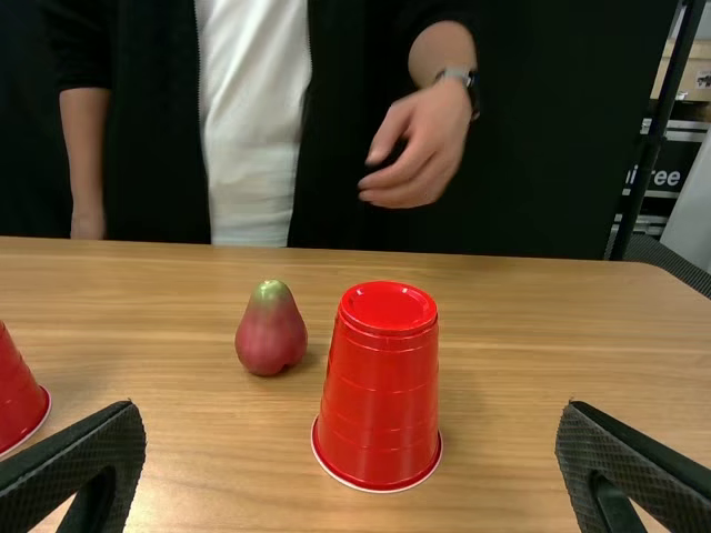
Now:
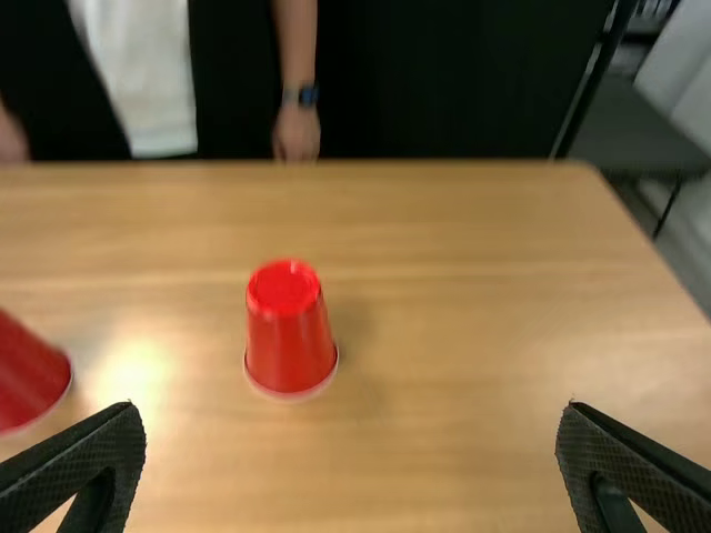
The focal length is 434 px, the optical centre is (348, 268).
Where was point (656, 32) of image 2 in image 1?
[672, 198]
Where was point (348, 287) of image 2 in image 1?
hidden
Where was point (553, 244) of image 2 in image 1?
[638, 326]
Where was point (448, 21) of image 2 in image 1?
[483, 145]
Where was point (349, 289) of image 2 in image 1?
hidden
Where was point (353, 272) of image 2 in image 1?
hidden
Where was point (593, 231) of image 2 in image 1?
[683, 317]
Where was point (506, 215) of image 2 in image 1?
[572, 298]
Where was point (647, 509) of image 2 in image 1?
on the gripper
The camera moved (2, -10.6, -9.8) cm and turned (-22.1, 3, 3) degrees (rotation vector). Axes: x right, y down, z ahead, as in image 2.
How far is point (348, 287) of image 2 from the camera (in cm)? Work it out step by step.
In image 1: hidden, so can't triangulate
Estimated depth ≈ 51.3 cm
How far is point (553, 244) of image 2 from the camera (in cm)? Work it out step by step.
In image 1: (638, 326)
Lens distortion: small
With the camera's turn undone = (638, 326) rotated by (22.1, -3, -3) degrees = (612, 142)
Disparity in y = 142 - 244 = -102 px
Pixels from centre = 142 - 268 = -126 px
Depth = (focal length * move down - pixels from centre * move ahead) / disparity = (434 * (-10.6) - (-126) * (-9.8)) / (-102) = (-4600.4 - 1234.8) / (-102) = -5835.2 / (-102) = 57.2 cm
